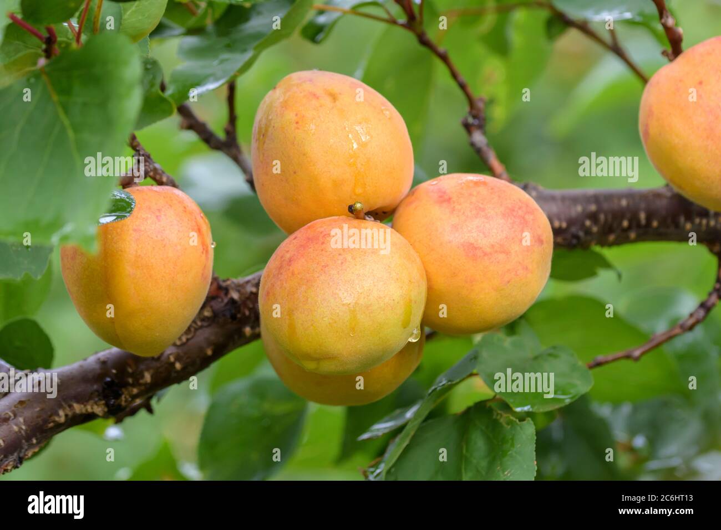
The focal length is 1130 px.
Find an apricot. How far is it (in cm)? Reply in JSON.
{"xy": [143, 272], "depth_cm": 29.4}
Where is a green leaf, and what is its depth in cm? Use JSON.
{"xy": [603, 340], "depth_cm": 40.0}
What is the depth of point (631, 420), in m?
0.459
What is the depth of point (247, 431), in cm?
40.4
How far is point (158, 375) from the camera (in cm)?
33.9
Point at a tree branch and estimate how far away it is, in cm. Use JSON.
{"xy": [216, 139], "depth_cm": 38.5}
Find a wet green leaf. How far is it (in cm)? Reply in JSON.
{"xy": [469, 449], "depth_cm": 32.7}
